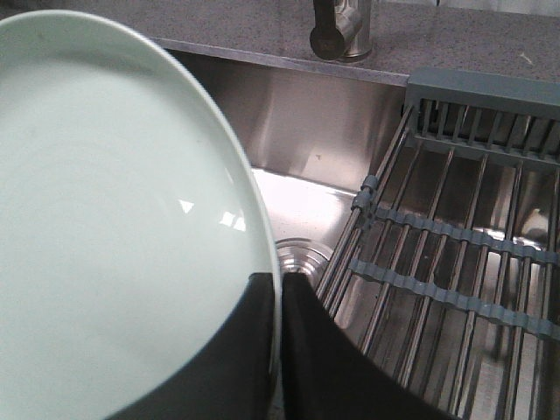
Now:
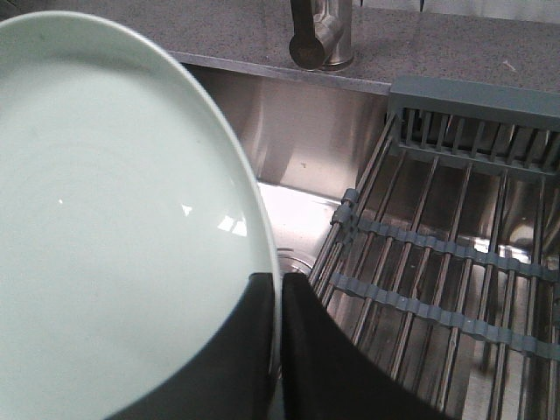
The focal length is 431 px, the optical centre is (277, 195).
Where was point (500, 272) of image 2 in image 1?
[515, 259]
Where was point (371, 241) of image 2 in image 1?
[388, 229]
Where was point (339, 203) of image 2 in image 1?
[354, 193]
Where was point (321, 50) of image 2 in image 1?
[341, 41]
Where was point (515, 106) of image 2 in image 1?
[532, 97]
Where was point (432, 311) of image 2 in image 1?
[449, 295]
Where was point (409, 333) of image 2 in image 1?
[426, 316]
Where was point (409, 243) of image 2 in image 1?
[425, 231]
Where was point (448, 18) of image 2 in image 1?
[465, 12]
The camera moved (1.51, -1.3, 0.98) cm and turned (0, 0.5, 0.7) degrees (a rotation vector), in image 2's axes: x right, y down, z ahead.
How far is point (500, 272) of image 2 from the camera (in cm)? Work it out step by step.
Same point in image 1: (515, 259)
Lens distortion: small
Corrected for the turn = (515, 259) rotated by (0, -0.5, -0.7) degrees = (511, 256)
Disparity in y = 256 - 272 = -16 px
Pixels from centre = 256 - 195 = 61 px
Depth = (focal length * move down - pixels from centre * move ahead) / disparity = (431 * (-1.3) - 61 * 0.98) / (-16) = (-560.3 - 59.78) / (-16) = -620.08 / (-16) = 38.8 cm
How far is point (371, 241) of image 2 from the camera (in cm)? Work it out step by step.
Same point in image 1: (388, 229)
Lens distortion: small
Corrected for the turn = (388, 229) rotated by (0, -0.5, -0.7) degrees = (384, 228)
Disparity in x = 384 - 371 = 13 px
Pixels from centre = 384 - 277 = 107 px
Depth = (focal length * move right - pixels from centre * move ahead) / disparity = (431 * 1.51 - 107 * 0.98) / 13 = (650.81 - 104.86) / 13 = 545.95 / 13 = 42.0 cm
